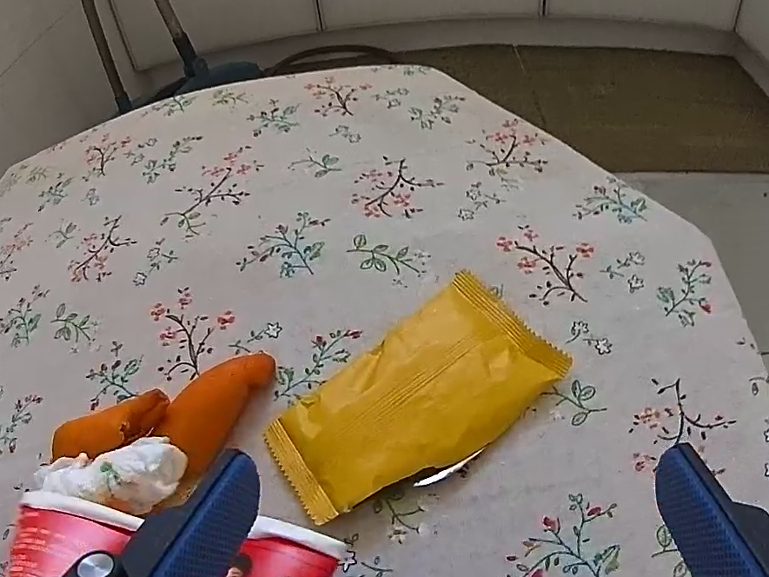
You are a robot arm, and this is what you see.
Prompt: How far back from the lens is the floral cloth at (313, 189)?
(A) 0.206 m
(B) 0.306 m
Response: B

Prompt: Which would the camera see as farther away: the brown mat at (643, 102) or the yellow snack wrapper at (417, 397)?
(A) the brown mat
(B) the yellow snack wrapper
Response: A

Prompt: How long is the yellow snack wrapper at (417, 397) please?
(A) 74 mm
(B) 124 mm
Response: B

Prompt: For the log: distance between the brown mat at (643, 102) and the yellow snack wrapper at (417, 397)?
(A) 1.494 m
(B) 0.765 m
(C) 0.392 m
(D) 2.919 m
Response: B

